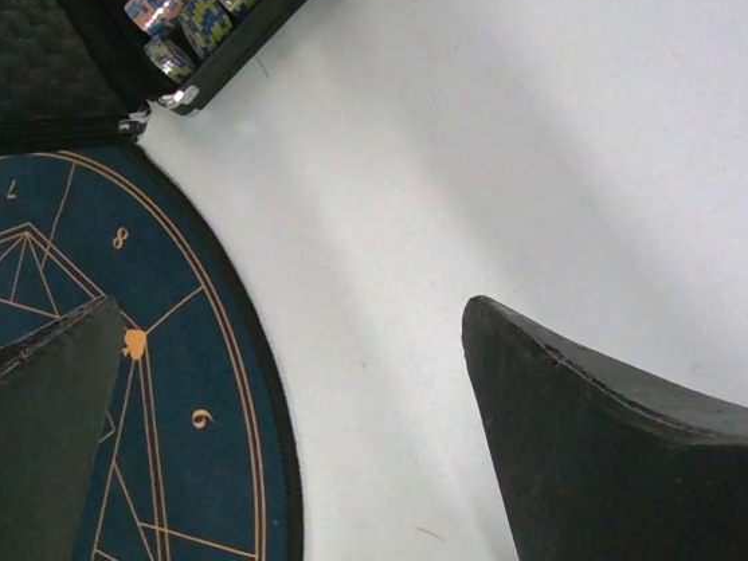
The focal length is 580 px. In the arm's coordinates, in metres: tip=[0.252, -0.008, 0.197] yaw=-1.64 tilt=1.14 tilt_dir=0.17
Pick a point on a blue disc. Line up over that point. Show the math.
Blue disc: pixel (16, 235)
Going straight down, the gripper lands at: (459, 331)
Error right in the image ≈ -0.361 m
Error up in the image ≈ 0.090 m
Image right, in the arm's axes = (cos(yaw), sin(yaw)) = (cos(-1.64), sin(-1.64)) = (-0.069, -0.998)
Image up, in the arm's axes = (-sin(yaw), cos(yaw)) = (0.998, -0.069)
Move = error right * image right + error up * image up = -0.361 * (-0.069, -0.998) + 0.090 * (0.998, -0.069) = (0.115, 0.354) m
Target = tip + move = (0.252, -0.008) + (0.115, 0.354) = (0.367, 0.346) m
Distance to move = sqrt(0.115^2 + 0.354^2) = 0.372 m
Already lined up (within 0.02 m)? 0.372 >= 0.02, so no
